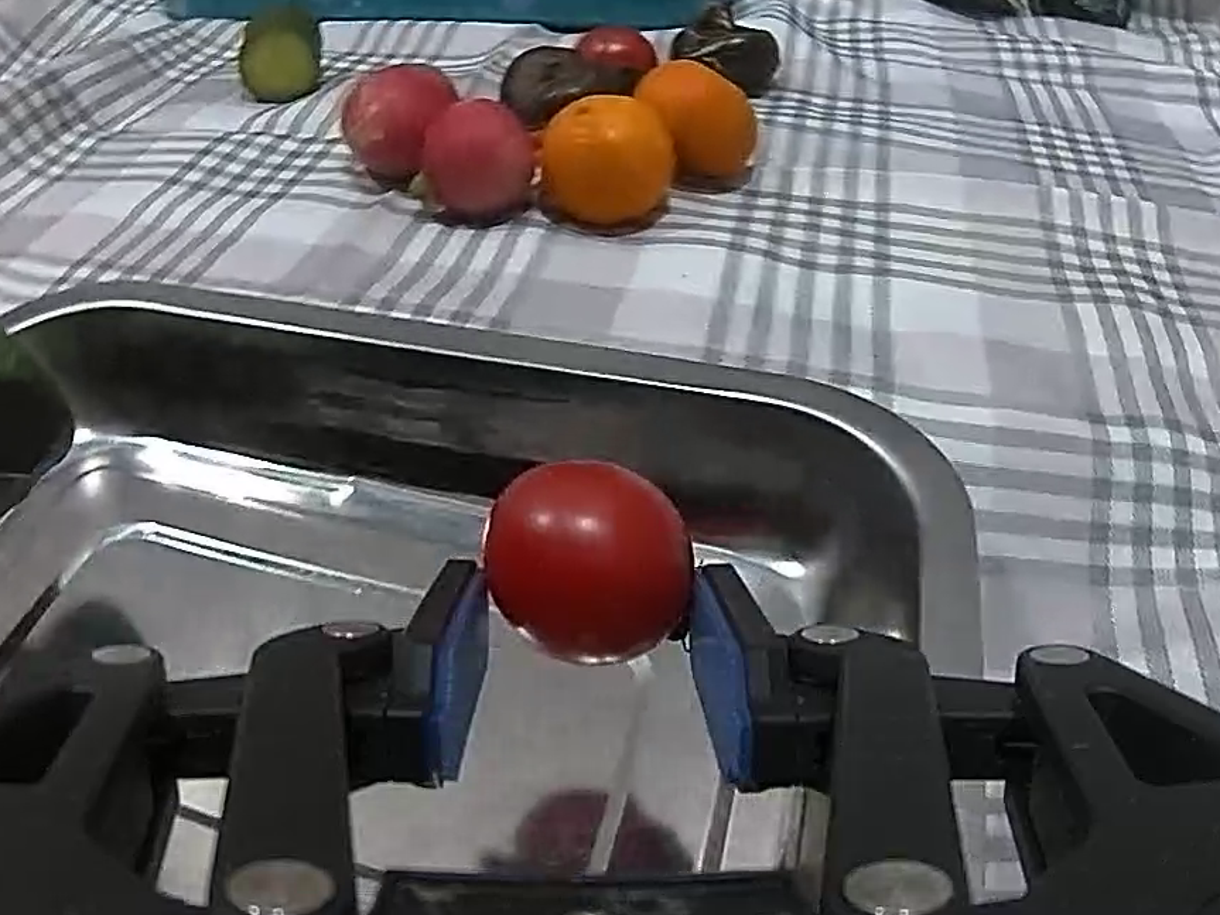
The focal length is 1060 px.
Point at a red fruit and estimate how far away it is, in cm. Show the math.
Location: (392, 105)
Endpoints: (363, 167), (419, 65)
Apparent size = √((419 − 363)² + (167 − 65)²) = 116 px
Actual size ≈ 3.9 cm
Depth = focal length × actual size ÷ apparent size = 1060 × 3.9 ÷ 116 = 35.6 cm
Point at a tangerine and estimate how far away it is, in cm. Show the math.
Location: (604, 156)
Endpoints: (540, 161), (675, 161)
Apparent size = 675 − 540 = 135 px
Actual size ≈ 4.1 cm
Depth = focal length × actual size ÷ apparent size = 1060 × 4.1 ÷ 135 = 32.2 cm
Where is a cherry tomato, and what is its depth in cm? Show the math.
Location: (587, 559)
Endpoints: (587, 461), (587, 662)
Apparent size = 662 − 461 = 201 px
Actual size ≈ 2.8 cm
Depth = focal length × actual size ÷ apparent size = 1060 × 2.8 ÷ 201 = 14.8 cm
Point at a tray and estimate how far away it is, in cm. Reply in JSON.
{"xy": [266, 463], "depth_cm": 26.5}
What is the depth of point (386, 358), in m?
0.25
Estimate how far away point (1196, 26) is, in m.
0.53
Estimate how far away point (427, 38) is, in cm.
47.1
